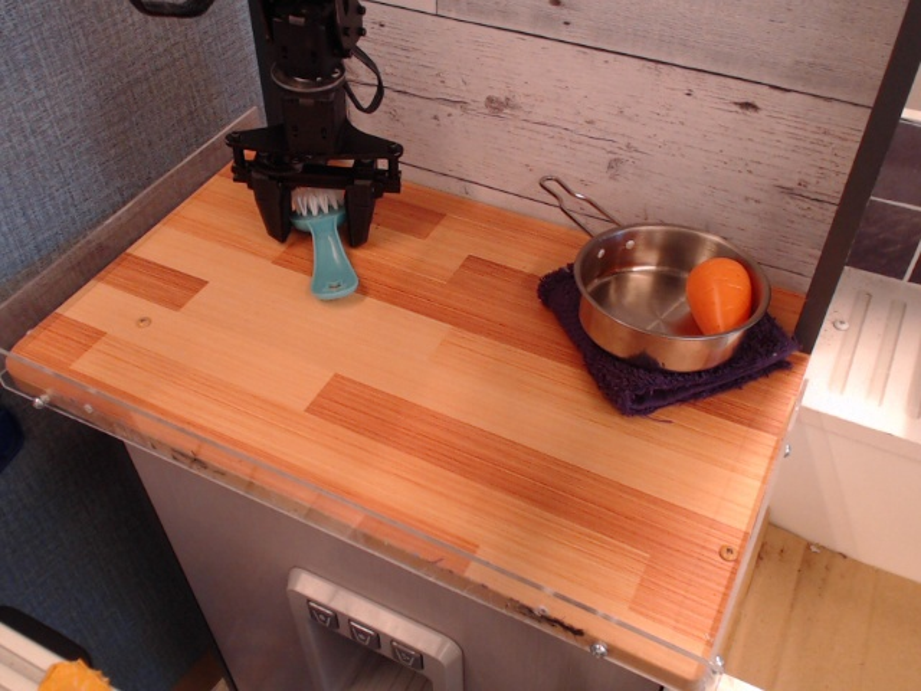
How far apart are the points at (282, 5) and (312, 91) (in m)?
0.046
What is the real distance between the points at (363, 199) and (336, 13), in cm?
11.1
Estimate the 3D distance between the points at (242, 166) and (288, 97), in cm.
6.3
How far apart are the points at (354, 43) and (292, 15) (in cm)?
4.0
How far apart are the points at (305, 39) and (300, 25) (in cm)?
0.8
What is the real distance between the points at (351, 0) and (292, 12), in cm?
3.1
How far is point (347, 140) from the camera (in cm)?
51.2
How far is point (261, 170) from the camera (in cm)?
51.0
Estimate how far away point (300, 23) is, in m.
0.444
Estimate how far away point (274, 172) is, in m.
0.516
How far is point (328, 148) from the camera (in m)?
0.496
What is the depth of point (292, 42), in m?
0.453
